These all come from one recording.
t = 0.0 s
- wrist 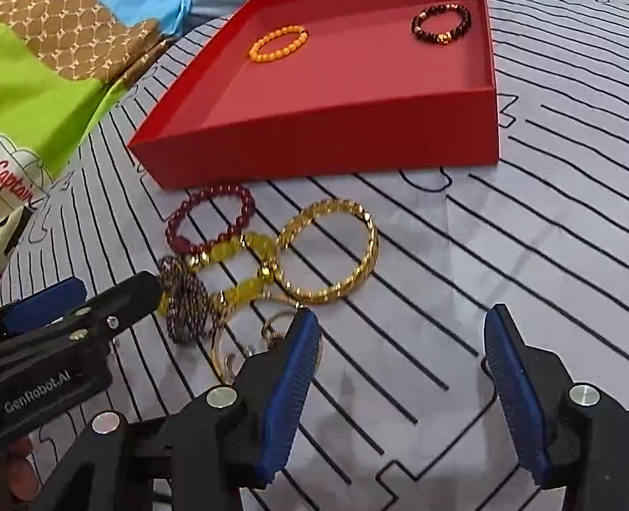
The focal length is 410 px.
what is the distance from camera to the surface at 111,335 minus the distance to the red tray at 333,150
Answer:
-0.065 metres
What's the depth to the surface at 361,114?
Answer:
0.192 metres
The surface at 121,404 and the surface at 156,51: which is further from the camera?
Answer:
the surface at 156,51
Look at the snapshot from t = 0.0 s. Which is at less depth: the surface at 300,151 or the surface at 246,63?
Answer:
the surface at 300,151
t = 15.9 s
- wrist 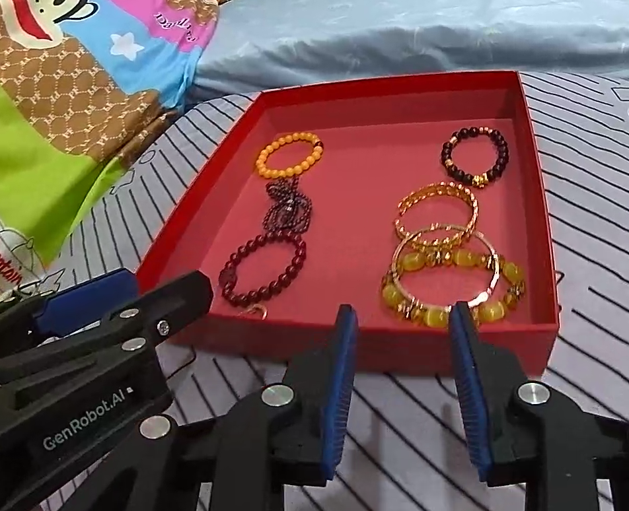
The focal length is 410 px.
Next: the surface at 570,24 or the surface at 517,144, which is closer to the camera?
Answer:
the surface at 517,144
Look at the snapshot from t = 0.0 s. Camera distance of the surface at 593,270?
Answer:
0.150 metres
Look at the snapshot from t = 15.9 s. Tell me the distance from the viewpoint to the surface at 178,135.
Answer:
0.496 metres
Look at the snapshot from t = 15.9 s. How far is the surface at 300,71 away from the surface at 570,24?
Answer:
0.368 metres
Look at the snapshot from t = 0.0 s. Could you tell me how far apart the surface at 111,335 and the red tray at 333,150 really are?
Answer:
0.147 metres
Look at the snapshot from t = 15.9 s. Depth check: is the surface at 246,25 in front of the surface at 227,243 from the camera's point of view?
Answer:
nope
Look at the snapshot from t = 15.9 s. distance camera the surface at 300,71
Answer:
0.531 metres
